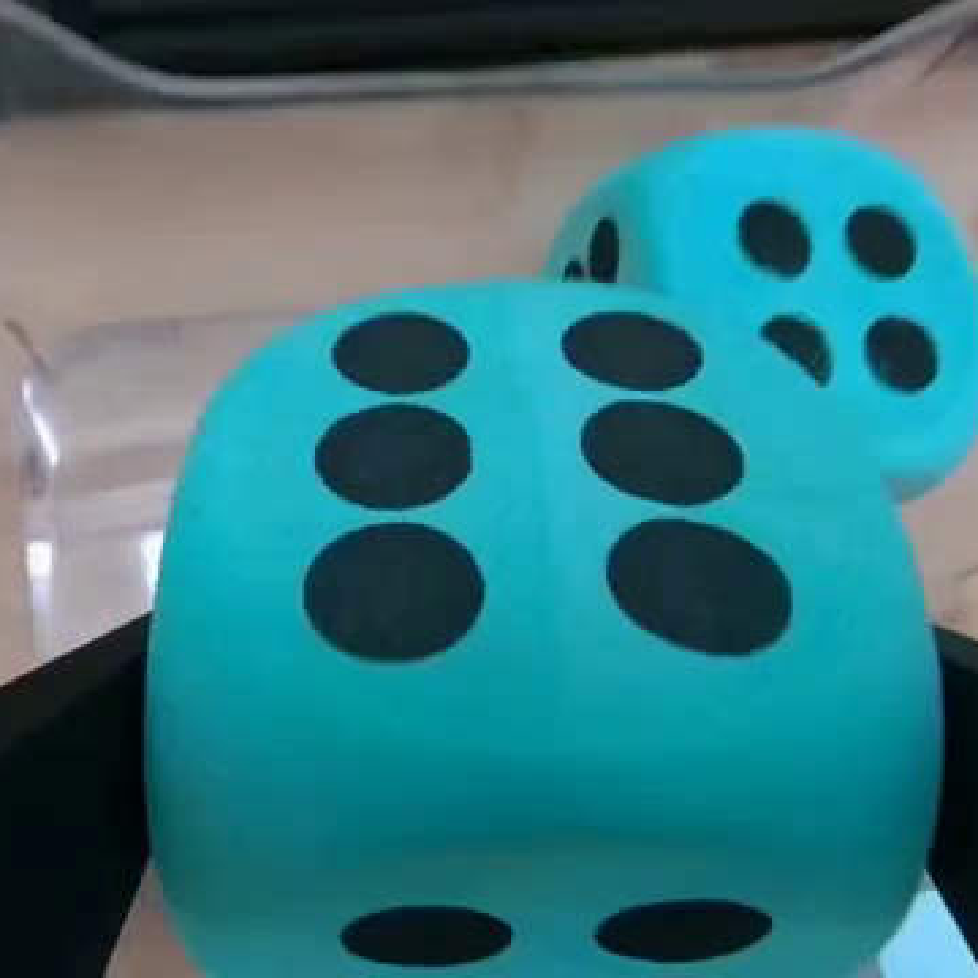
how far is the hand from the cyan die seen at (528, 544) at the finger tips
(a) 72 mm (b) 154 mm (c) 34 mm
c
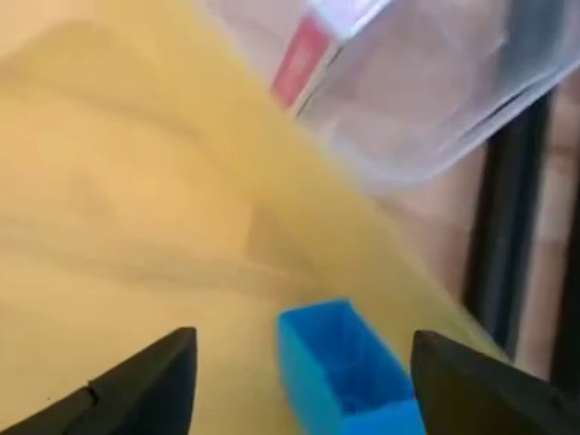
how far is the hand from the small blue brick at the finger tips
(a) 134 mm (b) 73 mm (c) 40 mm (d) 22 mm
b
